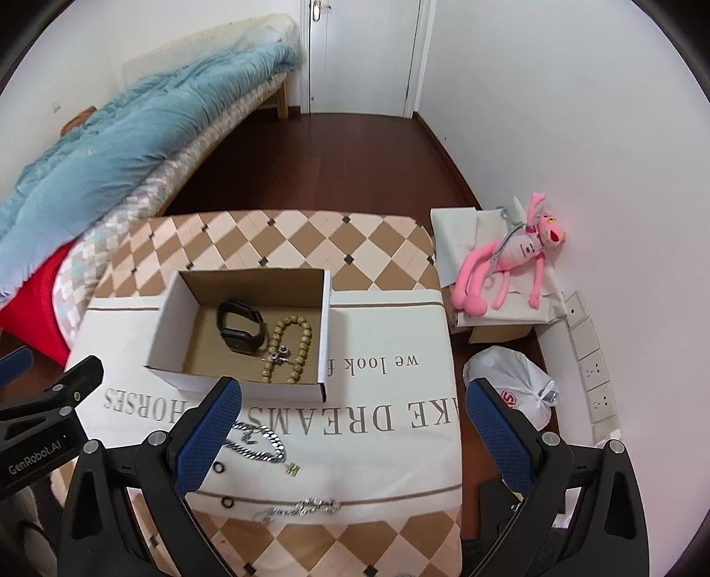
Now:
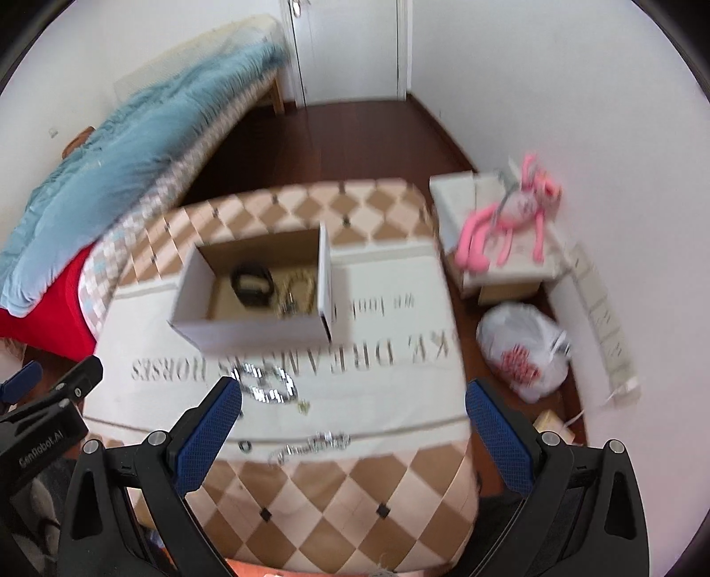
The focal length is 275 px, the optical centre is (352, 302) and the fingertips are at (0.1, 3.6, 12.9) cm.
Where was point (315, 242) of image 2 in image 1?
[316, 289]
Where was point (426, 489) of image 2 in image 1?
[415, 552]
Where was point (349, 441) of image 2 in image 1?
[339, 507]
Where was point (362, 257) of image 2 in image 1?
[364, 305]
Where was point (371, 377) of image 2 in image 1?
[366, 442]
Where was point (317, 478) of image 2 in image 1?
[305, 539]
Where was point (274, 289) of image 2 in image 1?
[265, 334]
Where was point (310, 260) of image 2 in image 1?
[307, 306]
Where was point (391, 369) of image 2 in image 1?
[388, 434]
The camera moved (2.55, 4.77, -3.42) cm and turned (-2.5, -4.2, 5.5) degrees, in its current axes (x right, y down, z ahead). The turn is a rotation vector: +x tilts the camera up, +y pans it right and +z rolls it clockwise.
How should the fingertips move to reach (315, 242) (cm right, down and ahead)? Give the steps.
In image 1: (316, 289)
Lens distortion: small
With the camera's turn undone = (316, 289) rotated by (2.5, 4.2, -5.5) degrees = (335, 280)
Parallax in y = 280 - 242 = 38 px
Pixels from centre = 280 - 302 = -22 px
Depth = (focal length * move down - pixels from centre * move ahead) / parallax = (275 * 4.77 - (-22) * (-3.42)) / 38 = (1311.75 - 75.24) / 38 = 1236.51 / 38 = 32.5 cm
Right of the camera ≈ -4.5 cm
Down from the camera ≈ -7.2 cm
From the fingertips = (right, down, depth) - fingertips = (-4.5, -7.2, 32.5) - (0.1, 3.6, 12.9) = (-4.6, -10.8, 19.6) cm
Would the fingertips close on that exact spot? no
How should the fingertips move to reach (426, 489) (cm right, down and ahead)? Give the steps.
In image 1: (415, 552)
Lens distortion: too large to triangulate
Estimated depth ≈ 22.1 cm
Right of the camera ≈ 7.4 cm
Down from the camera ≈ 18.8 cm
From the fingertips = (right, down, depth) - fingertips = (7.4, 18.8, 22.1) - (0.1, 3.6, 12.9) = (7.3, 15.2, 9.2) cm
Would the fingertips close on that exact spot? no
